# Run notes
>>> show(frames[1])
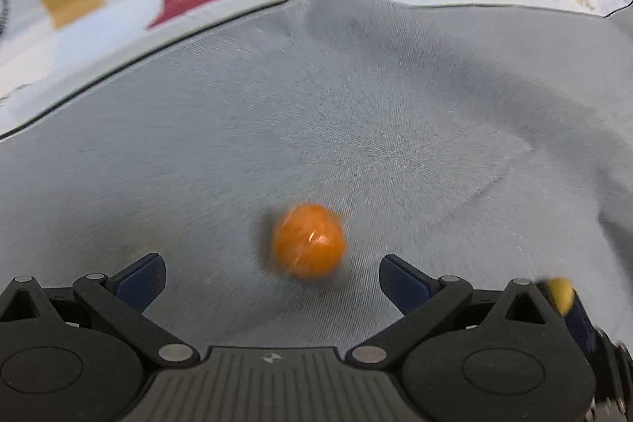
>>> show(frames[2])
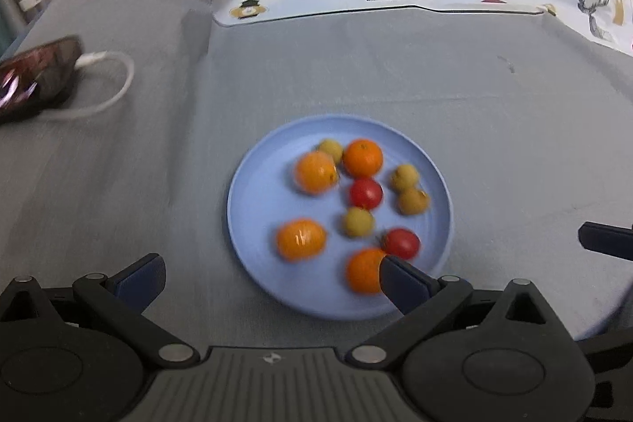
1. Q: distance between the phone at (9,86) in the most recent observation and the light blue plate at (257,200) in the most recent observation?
Approximately 235 mm.
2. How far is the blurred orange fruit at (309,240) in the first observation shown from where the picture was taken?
147 mm from the camera.
